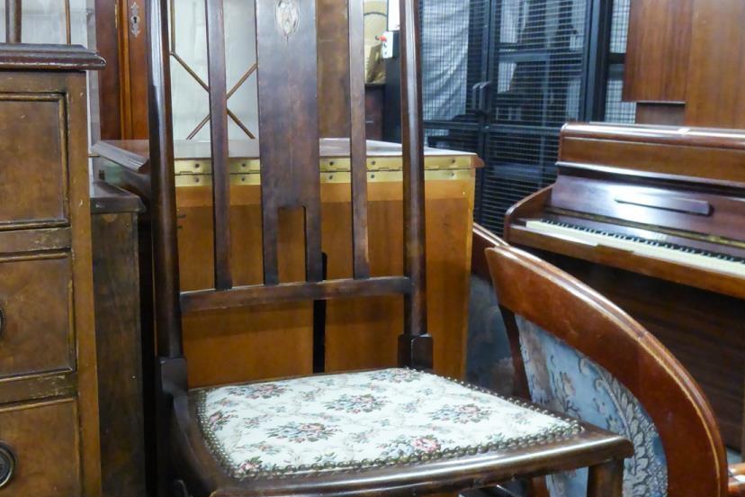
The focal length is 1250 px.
Is the spot at (x=38, y=140) nearer the camera than the chair back splat @ (x=279, y=83), or is it the reverse?
Answer: The spot at (x=38, y=140)
Can you see whether the chair with floral tapestry seat @ (x=322, y=407) or the wooden trunk @ (x=319, y=320) is farther from the camera?
Answer: The wooden trunk
Please tell me whether the spot at (x=197, y=219) or the floral tapestry upholstered seat @ (x=360, y=420) is farther from the camera.
Answer: The spot at (x=197, y=219)
Need depth of the spot at (x=19, y=328) from the camera. Write numbers in words.
Answer: Nine hundred sixty-seven millimetres
